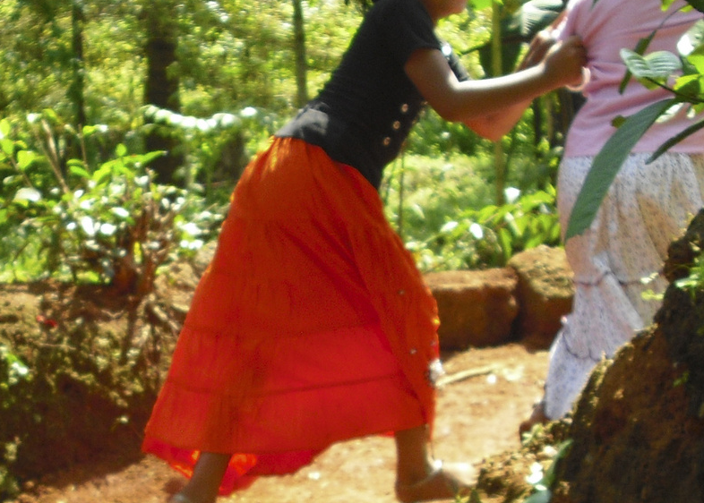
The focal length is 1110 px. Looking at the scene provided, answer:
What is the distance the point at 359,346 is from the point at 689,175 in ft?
3.43

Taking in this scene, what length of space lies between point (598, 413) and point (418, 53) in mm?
1381

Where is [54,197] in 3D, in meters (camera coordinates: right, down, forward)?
(-1.33, -0.24, 4.98)

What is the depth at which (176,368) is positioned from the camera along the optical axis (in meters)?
3.17

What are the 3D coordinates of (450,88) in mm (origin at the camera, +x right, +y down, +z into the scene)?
(249, -410, 2779)

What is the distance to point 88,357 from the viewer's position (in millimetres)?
4002

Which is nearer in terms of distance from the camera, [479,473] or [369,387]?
[479,473]

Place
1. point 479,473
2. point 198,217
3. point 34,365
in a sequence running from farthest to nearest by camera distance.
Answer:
point 198,217 > point 34,365 > point 479,473

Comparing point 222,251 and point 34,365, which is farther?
point 34,365

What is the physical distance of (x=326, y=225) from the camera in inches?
119

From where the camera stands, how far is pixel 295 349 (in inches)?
121

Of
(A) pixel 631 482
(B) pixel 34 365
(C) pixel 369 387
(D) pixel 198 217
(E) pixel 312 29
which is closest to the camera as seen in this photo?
(A) pixel 631 482

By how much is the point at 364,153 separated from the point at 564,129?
13.3ft

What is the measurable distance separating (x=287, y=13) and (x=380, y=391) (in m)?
3.47

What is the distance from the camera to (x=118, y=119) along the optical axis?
6.48m

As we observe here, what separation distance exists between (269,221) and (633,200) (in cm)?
102

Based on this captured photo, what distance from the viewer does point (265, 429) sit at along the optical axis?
3049mm

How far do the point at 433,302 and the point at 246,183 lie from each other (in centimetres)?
63

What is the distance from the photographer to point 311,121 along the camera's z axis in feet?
10.1

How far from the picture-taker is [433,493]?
3178 mm

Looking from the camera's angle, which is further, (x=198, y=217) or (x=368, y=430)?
(x=198, y=217)

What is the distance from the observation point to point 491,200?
7.51 metres

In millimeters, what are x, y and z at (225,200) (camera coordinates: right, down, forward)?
(-808, -322, 7101)
